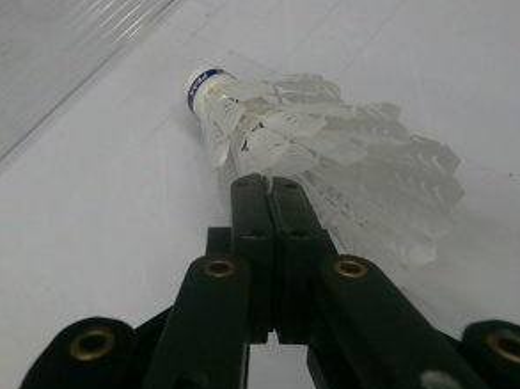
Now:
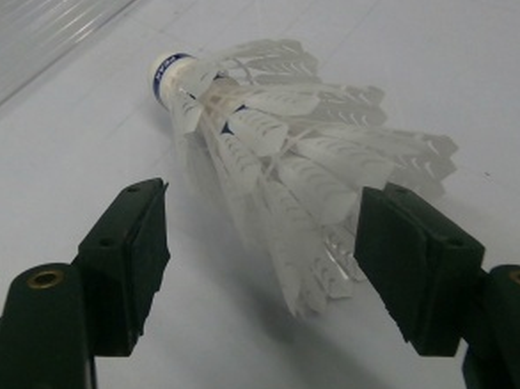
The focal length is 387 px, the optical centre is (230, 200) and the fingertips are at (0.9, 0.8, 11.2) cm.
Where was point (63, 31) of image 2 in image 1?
[105, 38]
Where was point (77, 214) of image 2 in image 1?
[121, 214]
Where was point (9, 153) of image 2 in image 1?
[61, 157]
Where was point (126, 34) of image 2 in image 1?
[162, 39]
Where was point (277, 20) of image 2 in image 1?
[305, 19]
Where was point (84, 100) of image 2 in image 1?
[124, 106]
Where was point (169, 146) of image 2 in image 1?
[199, 152]
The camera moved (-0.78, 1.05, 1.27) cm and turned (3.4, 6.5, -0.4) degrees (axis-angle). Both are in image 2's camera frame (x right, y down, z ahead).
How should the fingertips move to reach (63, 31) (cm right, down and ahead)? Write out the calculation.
Same point in image 1: (105, 38)
Lens distortion: small
Without the rotation = (105, 38) rotated by (-3.4, -6.5, 0.4) degrees = (59, 57)
Shift in y = 57 − 31 = 26 px
Pixels from centre = 57 − 200 = -143 px
Depth = (focal length × move down − pixels from centre × move ahead) / shift = (387 × 1.05 − (-143) × 1.27) / 26 = (406.35 − (-181.61)) / 26 = 587.96 / 26 = 22.6 cm
Right of the camera ≈ -9.9 cm
Down from the camera ≈ -10.0 cm
From the fingertips = (right, down, depth) − fingertips = (-9.9, -10.0, 22.6) − (0.9, 0.8, 11.2) = (-10.8, -10.8, 11.4) cm
If I closed now, would that point be between the fingertips? no
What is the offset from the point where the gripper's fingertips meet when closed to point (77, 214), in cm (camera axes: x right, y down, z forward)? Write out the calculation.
Same point in image 1: (121, 214)
Lens distortion: small
Without the rotation = (121, 214) rotated by (-3.4, -6.5, 0.4) degrees = (71, 237)
Shift in y = 237 − 214 = 23 px
Pixels from centre = 237 − 200 = 37 px
Depth = (focal length × move down − pixels from centre × move ahead) / shift = (387 × 1.05 − 37 × 1.27) / 23 = (406.35 − 46.99) / 23 = 359.36 / 23 = 15.6 cm
Right of the camera = (x − centre x) × depth / focal length = (77 − 230) × 15.6 / 387 = -6.2 cm
Down from the camera = (y − centre y) × depth / focal length = (214 − 200) × 15.6 / 387 = 0.6 cm
From the fingertips = (right, down, depth) − fingertips = (-6.2, 0.6, 15.6) − (0.9, 0.8, 11.2) = (-7.1, -0.2, 4.4) cm
If I closed now, would that point be between the fingertips? no
